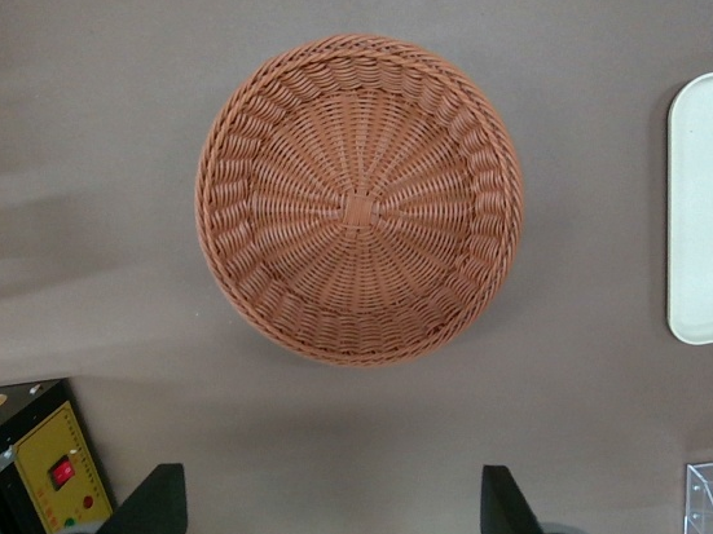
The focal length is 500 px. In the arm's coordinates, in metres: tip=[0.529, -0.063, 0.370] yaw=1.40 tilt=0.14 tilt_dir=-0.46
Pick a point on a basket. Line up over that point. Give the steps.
Basket: pixel (361, 207)
Where the gripper would land: (374, 259)
Gap right in the picture ≈ -0.011 m
Gap up in the picture ≈ 0.052 m
Picture right, in the arm's axes = (cos(yaw), sin(yaw)) = (cos(1.40), sin(1.40)) = (0.170, 0.985)
Picture up, in the arm's axes = (-sin(yaw), cos(yaw)) = (-0.985, 0.170)
Move = gap right · picture right + gap up · picture up = -0.011 · (0.170, 0.985) + 0.052 · (-0.985, 0.170) = (-0.053, -0.002) m
Goal = tip + move = (0.529, -0.063) + (-0.053, -0.002) = (0.476, -0.065) m
Distance to move = √((-0.053)² + (-0.002)²) = 0.053 m
Lined up before the move (within 0.02 m)? 0.053 ≥ 0.02, so no
